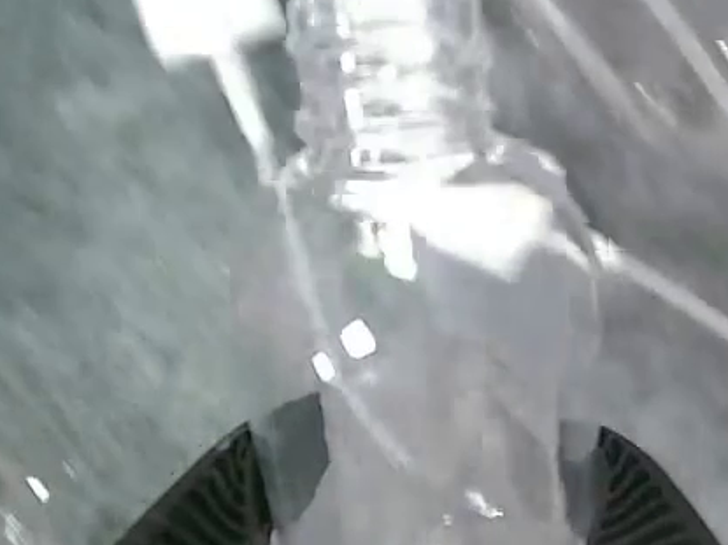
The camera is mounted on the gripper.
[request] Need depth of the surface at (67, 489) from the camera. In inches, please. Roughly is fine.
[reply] Looks like 8 in.
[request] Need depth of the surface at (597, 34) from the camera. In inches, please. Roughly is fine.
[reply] Looks like 6 in.
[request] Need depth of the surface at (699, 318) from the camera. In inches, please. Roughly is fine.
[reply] Looks like 7 in.
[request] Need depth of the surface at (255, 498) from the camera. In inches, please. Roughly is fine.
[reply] Looks like 4 in.
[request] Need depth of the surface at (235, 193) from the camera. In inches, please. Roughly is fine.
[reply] Looks like 7 in.
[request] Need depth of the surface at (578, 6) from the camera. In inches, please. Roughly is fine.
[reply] Looks like 6 in.
